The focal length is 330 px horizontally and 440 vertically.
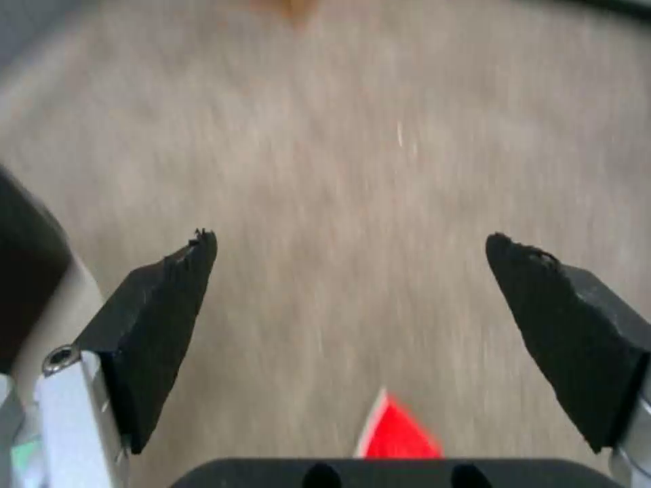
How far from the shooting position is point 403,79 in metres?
0.621

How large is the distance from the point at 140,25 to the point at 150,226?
1.250ft

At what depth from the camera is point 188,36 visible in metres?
0.637

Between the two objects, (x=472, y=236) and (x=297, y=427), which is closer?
(x=297, y=427)

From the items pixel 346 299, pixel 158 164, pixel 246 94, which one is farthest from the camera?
pixel 246 94

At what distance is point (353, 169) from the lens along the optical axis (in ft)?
1.680

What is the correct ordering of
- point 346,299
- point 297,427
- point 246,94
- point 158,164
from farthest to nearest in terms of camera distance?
1. point 246,94
2. point 158,164
3. point 346,299
4. point 297,427

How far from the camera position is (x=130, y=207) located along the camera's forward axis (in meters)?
0.457

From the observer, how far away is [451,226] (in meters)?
0.476

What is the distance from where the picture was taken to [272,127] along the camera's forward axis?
1.777 feet

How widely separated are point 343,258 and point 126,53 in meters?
0.500

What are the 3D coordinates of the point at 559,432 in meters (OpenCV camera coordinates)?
(0.255, 0.153, 0.361)

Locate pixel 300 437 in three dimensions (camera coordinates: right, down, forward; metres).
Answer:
(-0.025, 0.149, 0.342)

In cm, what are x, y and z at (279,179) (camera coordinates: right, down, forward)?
(-6.8, -7.2, 49.3)

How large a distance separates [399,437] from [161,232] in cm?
35.1

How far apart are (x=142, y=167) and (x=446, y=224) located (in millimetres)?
448

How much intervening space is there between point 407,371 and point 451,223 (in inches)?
7.42

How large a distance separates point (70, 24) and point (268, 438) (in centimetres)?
69.2

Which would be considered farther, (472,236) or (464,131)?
(464,131)

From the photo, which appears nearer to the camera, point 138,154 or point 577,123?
point 138,154

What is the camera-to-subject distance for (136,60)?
0.595m

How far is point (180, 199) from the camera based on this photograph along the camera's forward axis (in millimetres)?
468

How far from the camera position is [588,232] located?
48.9 cm
